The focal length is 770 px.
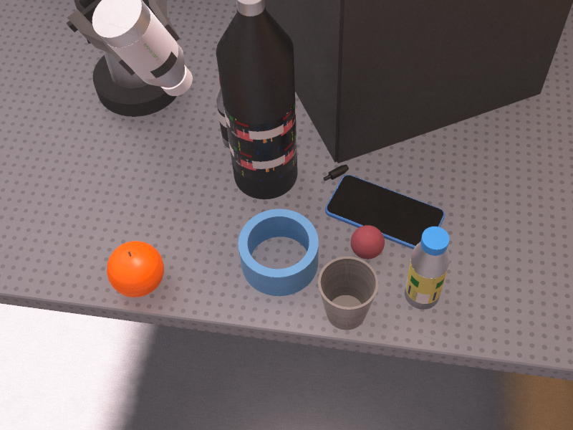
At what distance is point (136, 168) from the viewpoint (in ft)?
3.53

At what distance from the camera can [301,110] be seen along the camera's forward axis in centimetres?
112.6

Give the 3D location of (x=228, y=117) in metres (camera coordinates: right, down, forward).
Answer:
(-0.071, -0.118, 0.931)

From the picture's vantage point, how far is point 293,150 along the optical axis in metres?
0.99

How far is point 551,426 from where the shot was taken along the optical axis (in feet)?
5.03

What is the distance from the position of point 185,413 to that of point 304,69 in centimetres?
82.3

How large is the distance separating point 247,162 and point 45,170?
305 millimetres

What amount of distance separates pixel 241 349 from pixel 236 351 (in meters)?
0.01

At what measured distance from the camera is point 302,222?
95.9cm

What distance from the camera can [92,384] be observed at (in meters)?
1.61

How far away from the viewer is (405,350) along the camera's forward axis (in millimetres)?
919

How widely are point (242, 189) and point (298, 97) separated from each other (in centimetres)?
18.6

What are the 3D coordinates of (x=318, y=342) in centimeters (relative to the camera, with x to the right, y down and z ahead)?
(3.9, 15.5, 93.8)

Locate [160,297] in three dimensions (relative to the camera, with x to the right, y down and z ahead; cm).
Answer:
(-15.7, 10.3, 96.1)

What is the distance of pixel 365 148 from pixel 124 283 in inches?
14.92

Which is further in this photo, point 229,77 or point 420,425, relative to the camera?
point 420,425

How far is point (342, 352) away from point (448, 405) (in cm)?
24.0

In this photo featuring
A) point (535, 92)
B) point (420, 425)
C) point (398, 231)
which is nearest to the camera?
point (398, 231)

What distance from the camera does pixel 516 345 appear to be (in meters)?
0.91

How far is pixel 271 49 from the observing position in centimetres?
83.7

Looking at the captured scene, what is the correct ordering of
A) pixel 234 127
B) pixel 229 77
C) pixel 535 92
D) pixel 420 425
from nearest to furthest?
pixel 229 77, pixel 234 127, pixel 535 92, pixel 420 425

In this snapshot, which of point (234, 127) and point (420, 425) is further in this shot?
point (420, 425)

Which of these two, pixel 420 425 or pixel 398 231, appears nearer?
pixel 398 231
